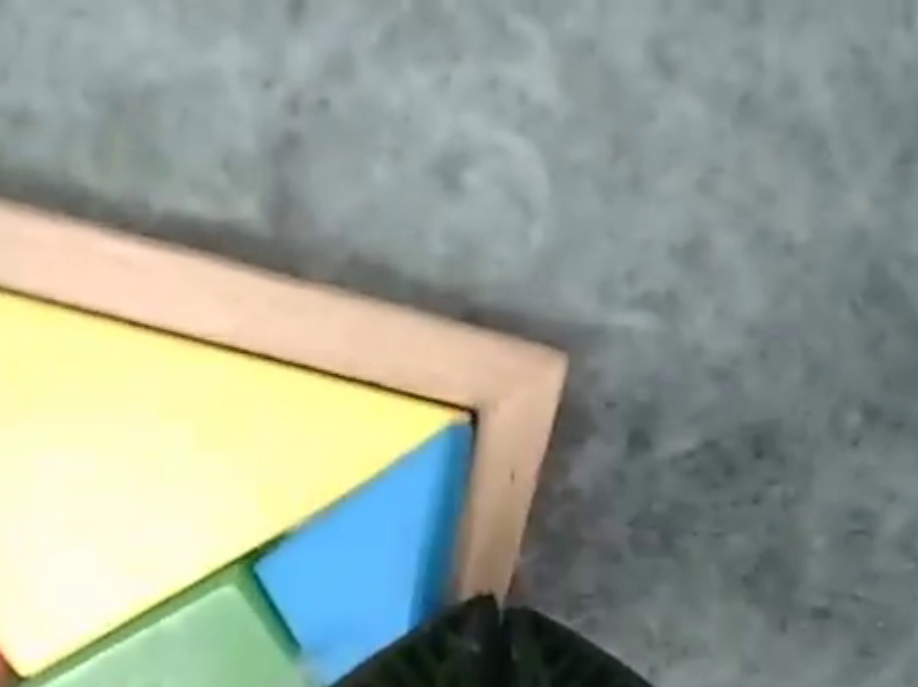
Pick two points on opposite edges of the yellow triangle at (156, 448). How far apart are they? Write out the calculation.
Real size ~ 4.1 cm
Edges: (109, 630), (184, 340)
Size in pixels = sqrt((184 - 109)**2 + (630 - 340)**2) = 300 px
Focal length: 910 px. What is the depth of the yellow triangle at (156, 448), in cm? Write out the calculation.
Depth = focal length * real size / size in pixels = 910 * 4.1 / 300 = 12.4 cm
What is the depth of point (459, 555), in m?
0.125
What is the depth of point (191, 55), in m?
0.117
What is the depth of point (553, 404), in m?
0.117
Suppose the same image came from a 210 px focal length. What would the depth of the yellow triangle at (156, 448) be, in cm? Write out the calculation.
Depth = focal length * real size / size in pixels = 210 * 4.1 / 300 = 2.9 cm
